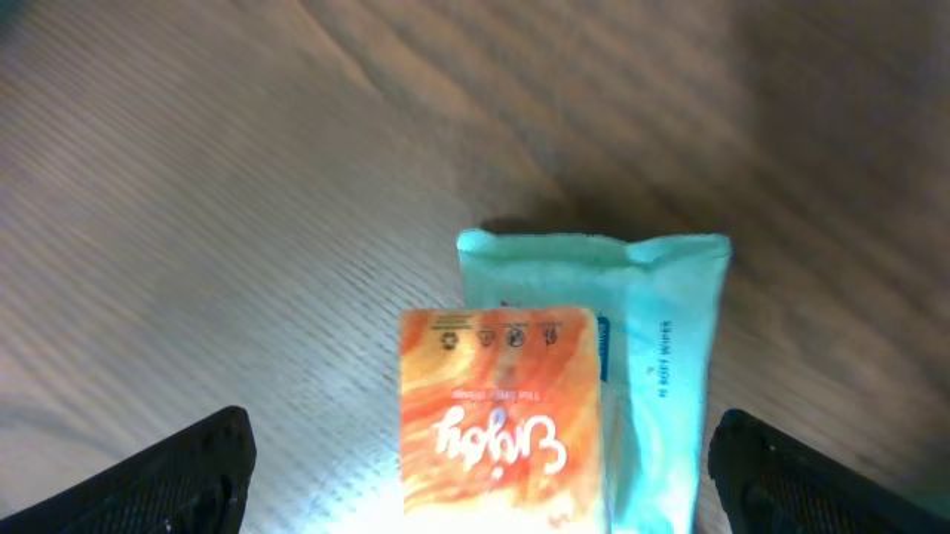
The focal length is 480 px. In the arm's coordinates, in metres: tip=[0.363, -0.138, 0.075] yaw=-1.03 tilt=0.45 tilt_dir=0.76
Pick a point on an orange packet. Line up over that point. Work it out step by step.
Orange packet: pixel (502, 460)
Going straight down, the gripper lands at: (483, 404)
Error right in the image ≈ 0.004 m
Error up in the image ≈ -0.012 m
Image right, in the arm's axes = (cos(yaw), sin(yaw)) = (cos(-1.03), sin(-1.03)) = (0.515, -0.857)
Image up, in the arm's axes = (-sin(yaw), cos(yaw)) = (0.857, 0.515)
Move = error right × image right + error up × image up = 0.004 × (0.515, -0.857) + (-0.012) × (0.857, 0.515) = (-0.008, -0.010) m
Target = tip + move = (0.363, -0.138) + (-0.008, -0.010) = (0.355, -0.148) m
Length of the move = √((-0.008)² + (-0.010)²) = 0.013 m
Already lined up (within 0.02 m)? 0.013 < 0.02, so yes
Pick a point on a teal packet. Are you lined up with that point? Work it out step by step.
Teal packet: pixel (647, 282)
Going straight down, the gripper lands at: (483, 404)
Error right in the image ≈ 0.044 m
Error up in the image ≈ 0.029 m
Image right, in the arm's axes = (cos(yaw), sin(yaw)) = (cos(-1.03), sin(-1.03)) = (0.515, -0.857)
Image up, in the arm's axes = (-sin(yaw), cos(yaw)) = (0.857, 0.515)
Move = error right × image right + error up × image up = 0.044 × (0.515, -0.857) + 0.029 × (0.857, 0.515) = (0.048, -0.023) m
Target = tip + move = (0.363, -0.138) + (0.048, -0.023) = (0.411, -0.161) m
Length of the move = √(0.048² + (-0.023)²) = 0.053 m
Lined up (within 0.02 m)? 0.053 ≥ 0.02, so no
